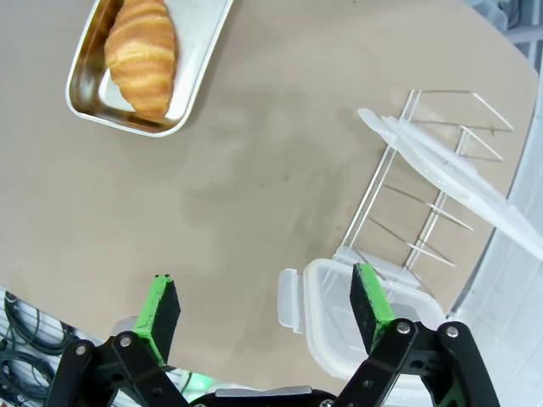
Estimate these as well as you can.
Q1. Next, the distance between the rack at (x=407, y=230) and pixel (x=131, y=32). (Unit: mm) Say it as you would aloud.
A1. Three hundred fifty-nine millimetres

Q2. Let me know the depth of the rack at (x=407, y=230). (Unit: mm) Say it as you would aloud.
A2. Three hundred forty-four millimetres

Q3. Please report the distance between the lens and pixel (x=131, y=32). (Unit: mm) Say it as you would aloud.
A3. Two hundred twenty-one millimetres

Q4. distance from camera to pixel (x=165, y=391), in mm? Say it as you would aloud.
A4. Seventy-one millimetres

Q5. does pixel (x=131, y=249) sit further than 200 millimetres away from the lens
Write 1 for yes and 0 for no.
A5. 1

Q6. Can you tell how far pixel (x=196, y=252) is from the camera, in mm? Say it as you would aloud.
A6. Three hundred thirty-one millimetres

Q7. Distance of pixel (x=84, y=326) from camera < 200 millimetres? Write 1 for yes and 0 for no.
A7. 0

